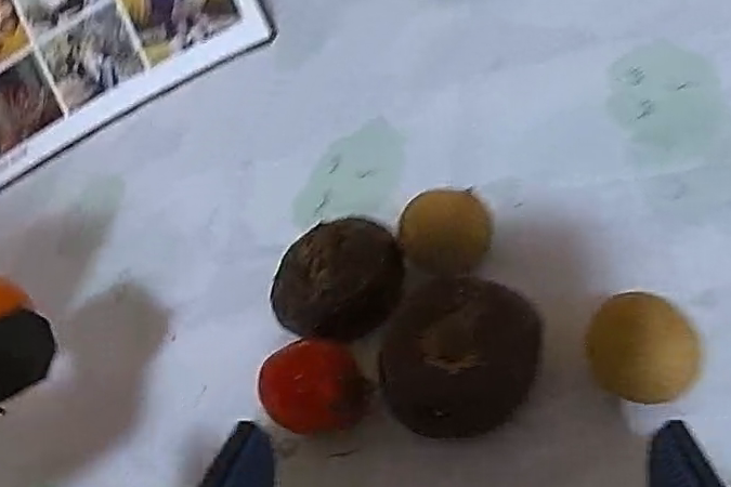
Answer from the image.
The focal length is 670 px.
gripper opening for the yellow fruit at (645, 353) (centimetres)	2.6
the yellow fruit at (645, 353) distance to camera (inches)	5.5
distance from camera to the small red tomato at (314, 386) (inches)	6.3
